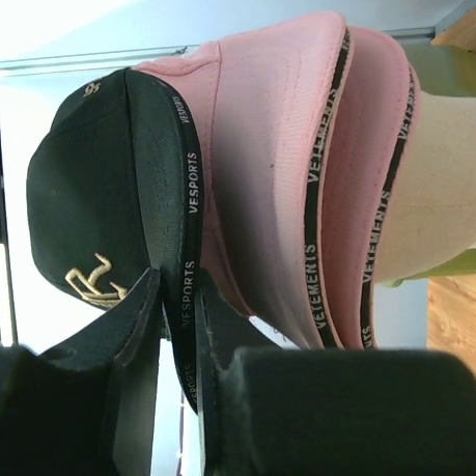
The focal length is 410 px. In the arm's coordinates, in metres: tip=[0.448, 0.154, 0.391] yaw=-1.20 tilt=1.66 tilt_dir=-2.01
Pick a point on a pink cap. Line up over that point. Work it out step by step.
Pink cap: pixel (283, 176)
Going straight down, the gripper lands at: (284, 280)
Error right in the picture ≈ -0.007 m
Error up in the picture ≈ -0.036 m (measured parallel to the ground, though from here the point appears above the landing spot)
Picture right, in the arm's axes = (cos(yaw), sin(yaw)) = (cos(-1.20), sin(-1.20)) = (0.362, -0.932)
Picture up, in the arm's axes = (-sin(yaw), cos(yaw)) = (0.932, 0.362)
Move = error right × picture right + error up × picture up = -0.007 × (0.362, -0.932) + (-0.036) × (0.932, 0.362) = (-0.036, -0.007) m
Target = tip + move = (0.448, 0.154) + (-0.036, -0.007) = (0.412, 0.147) m
Distance to move = √((-0.036)² + (-0.007)²) = 0.037 m
Lined up to begin with (within 0.02 m)? 0.037 ≥ 0.02, so no
